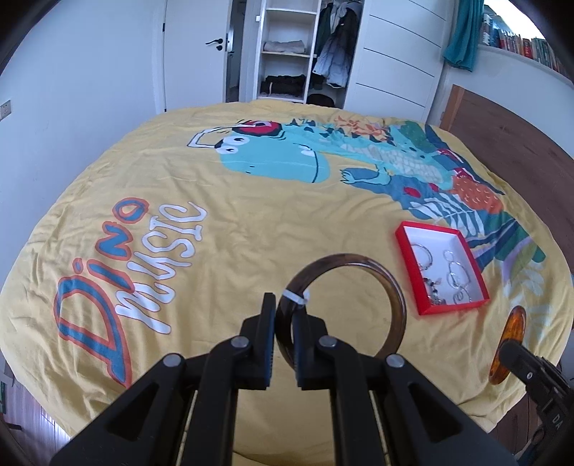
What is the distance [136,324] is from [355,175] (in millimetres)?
623

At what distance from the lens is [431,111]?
1.273 meters

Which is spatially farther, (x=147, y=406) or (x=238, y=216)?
(x=238, y=216)

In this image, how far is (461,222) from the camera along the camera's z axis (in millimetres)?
513

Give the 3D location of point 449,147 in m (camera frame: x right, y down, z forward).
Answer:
(0.827, -0.469, 0.796)

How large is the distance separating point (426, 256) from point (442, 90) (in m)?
1.684

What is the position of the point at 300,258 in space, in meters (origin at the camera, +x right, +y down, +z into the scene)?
(0.028, 0.030, 0.382)

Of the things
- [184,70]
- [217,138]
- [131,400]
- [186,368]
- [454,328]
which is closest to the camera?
[131,400]

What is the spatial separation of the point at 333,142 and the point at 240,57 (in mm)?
1501

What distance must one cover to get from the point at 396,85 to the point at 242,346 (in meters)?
1.830

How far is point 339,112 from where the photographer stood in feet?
3.550

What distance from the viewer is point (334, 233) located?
1.420 feet

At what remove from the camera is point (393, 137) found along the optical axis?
2.984 ft

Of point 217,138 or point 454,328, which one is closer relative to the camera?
point 454,328

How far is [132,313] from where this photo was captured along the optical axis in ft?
0.840

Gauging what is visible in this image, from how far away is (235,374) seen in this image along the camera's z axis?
0.066 meters

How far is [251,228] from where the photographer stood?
0.420 m

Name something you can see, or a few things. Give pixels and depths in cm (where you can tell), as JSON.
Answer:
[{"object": "yellow bedspread", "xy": [222, 222], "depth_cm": 42.3}, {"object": "red jewelry box", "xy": [403, 238], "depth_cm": 41.1}, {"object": "white door", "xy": [193, 53]}, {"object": "dark brown bangle", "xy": [389, 286]}, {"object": "open wardrobe", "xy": [287, 50]}]
